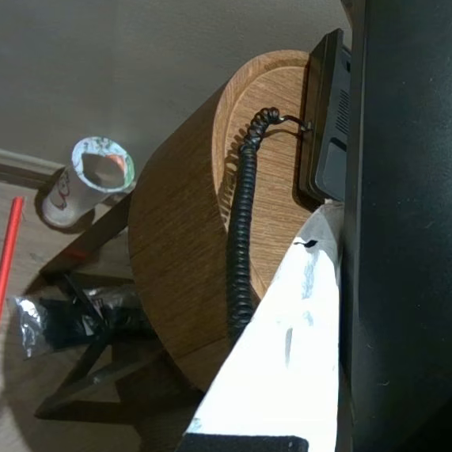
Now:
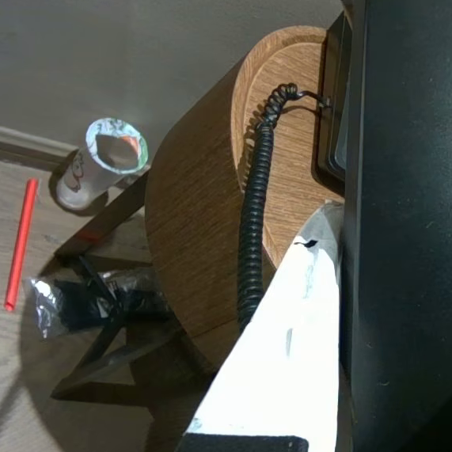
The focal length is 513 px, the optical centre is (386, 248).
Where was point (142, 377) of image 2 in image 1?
[128, 396]
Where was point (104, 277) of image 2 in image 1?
[90, 294]
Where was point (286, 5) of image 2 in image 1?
[271, 28]
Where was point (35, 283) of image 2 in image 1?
[19, 302]
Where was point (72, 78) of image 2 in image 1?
[58, 99]
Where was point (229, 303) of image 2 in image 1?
[213, 324]
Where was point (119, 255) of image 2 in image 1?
[105, 272]
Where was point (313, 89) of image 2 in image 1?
[295, 112]
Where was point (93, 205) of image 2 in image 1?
[80, 222]
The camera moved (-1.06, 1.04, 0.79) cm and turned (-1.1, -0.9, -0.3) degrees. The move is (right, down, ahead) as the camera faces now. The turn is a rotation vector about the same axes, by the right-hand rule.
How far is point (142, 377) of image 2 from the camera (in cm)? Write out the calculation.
Match in image 1: (128, 396)
Lens distortion: small
Without the rotation = (128, 396) rotated by (1.1, 0.9, 0.3) degrees = (139, 383)
Parallax in y = 383 − 377 = 6 px, too small to triangulate
Depth by eye ≈ 89.6 cm
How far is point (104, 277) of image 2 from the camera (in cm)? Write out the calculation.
Match in image 1: (90, 294)
Lens distortion: too large to triangulate
Depth by eye ≈ 89.9 cm
